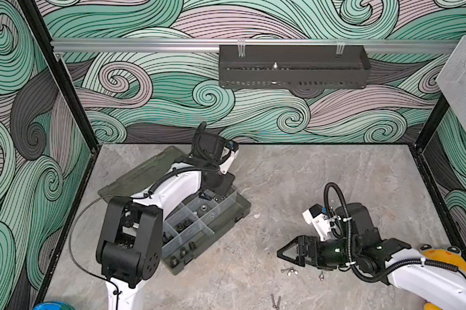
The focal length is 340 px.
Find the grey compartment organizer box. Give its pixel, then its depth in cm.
(203, 219), 97.8 cm
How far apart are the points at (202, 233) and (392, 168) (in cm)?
67.9
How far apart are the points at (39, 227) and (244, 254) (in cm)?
57.6
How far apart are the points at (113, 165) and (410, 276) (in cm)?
97.2
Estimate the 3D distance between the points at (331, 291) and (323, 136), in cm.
57.4
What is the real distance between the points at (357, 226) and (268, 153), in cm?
57.5
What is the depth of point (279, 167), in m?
1.174
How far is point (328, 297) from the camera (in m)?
0.885
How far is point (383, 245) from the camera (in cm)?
65.4
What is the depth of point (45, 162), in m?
0.983
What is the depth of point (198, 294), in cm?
89.4
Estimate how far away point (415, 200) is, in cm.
109.2
